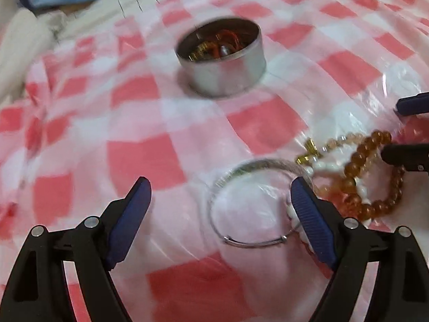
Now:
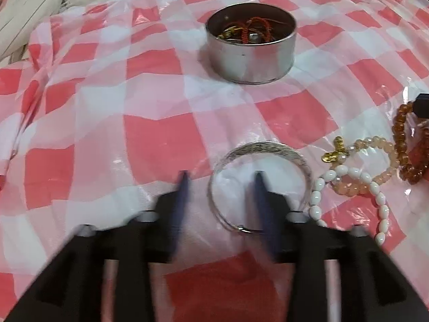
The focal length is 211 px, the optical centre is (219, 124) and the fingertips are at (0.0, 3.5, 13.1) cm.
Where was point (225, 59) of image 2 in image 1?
[198, 77]
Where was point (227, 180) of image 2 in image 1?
[200, 190]
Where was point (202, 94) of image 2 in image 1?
[177, 114]
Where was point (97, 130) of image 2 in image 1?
[88, 156]
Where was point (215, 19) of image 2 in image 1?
[187, 40]
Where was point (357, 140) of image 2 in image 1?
[329, 139]
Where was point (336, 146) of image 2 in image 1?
[307, 148]
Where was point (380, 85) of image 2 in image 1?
[354, 76]
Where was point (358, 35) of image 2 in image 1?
[331, 29]
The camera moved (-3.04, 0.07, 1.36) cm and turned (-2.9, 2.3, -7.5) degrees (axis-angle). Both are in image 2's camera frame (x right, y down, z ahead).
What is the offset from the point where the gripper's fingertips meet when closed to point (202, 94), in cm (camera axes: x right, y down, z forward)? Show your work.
In image 1: (177, 114)
Lens distortion: small
Without the rotation = (177, 114) rotated by (2.9, -2.3, 7.5) degrees = (170, 97)
Parallax in x = 170 - 202 = -32 px
Pixels from centre = 170 - 219 = -49 px
Depth = (focal length * move right - pixels from centre * move ahead) / parallax = (211 * (-3.04) - (-49) * 1.36) / (-32) = (-641.44 - (-66.64)) / (-32) = -574.8 / (-32) = 18.0 cm
Right of the camera = (x - centre x) * depth / focal length = (202 - 219) * 18.0 / 211 = -1.5 cm
Down from the camera = (y - centre y) * depth / focal length = (94 - 124) * 18.0 / 211 = -2.6 cm
From the fingertips = (right, down, depth) - fingertips = (-1.5, -2.6, 18.0) - (0.0, 3.5, 13.1) = (-1.5, -6.1, 4.9) cm
Would closing now pinch that exact spot? no
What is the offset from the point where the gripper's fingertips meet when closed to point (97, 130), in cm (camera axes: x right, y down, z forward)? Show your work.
In image 1: (88, 156)
Lens distortion: too large to triangulate
Estimated depth: about 13.8 cm
Right of the camera: about -9.1 cm
Down from the camera: about 0.4 cm
From the fingertips = (right, down, depth) - fingertips = (-9.1, 0.4, 13.8) - (0.0, 3.5, 13.1) = (-9.1, -3.1, 0.7) cm
Would closing now pinch that exact spot? no
